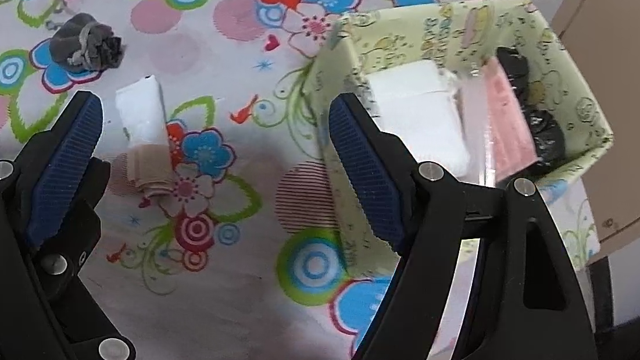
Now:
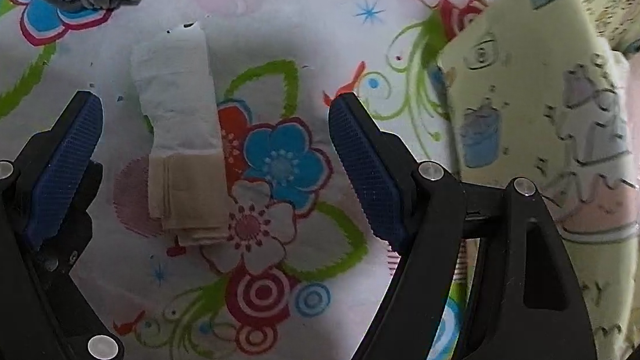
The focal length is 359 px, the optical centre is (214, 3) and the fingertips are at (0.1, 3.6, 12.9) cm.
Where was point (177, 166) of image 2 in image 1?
[143, 150]
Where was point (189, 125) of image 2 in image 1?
[150, 130]
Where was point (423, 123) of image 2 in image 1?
[297, 129]
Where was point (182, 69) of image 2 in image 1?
[146, 100]
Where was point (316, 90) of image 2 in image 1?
[225, 112]
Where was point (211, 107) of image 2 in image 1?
[162, 123]
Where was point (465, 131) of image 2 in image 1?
[323, 132]
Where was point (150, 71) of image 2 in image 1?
[127, 103]
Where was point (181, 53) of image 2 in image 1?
[145, 91]
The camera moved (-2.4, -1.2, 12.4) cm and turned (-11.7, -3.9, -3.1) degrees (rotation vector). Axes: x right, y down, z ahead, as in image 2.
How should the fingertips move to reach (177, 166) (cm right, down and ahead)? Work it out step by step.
In image 1: (143, 150)
Lens distortion: noticeable, but triangulation still works here
Without the rotation = (143, 150) rotated by (11.7, 3.9, 3.1) degrees = (166, 66)
Disparity in y = 66 - 166 = -100 px
Pixels from centre = 66 - 3 = 63 px
Depth = (focal length * move down - pixels from centre * move ahead) / disparity = (359 * (-1.2) - 63 * 12.4) / (-100) = (-430.8 - 781.2) / (-100) = -1212 / (-100) = 12.1 cm
Right of the camera ~ -1.4 cm
Down from the camera ~ 5.9 cm
Offset = (right, down, depth) - fingertips = (-1.4, 5.9, 12.1) - (0.1, 3.6, 12.9) = (-1.5, 2.3, -0.8) cm
Would the fingertips close on that exact spot? no
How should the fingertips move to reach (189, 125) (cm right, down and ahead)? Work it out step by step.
In image 1: (150, 130)
Lens distortion: too large to triangulate
Depth by eye ~ 13.9 cm
Right of the camera ~ -1.0 cm
Down from the camera ~ 4.9 cm
Offset = (right, down, depth) - fingertips = (-1.0, 4.9, 13.9) - (0.1, 3.6, 12.9) = (-1.1, 1.3, 1.0) cm
Would the fingertips close on that exact spot? maybe
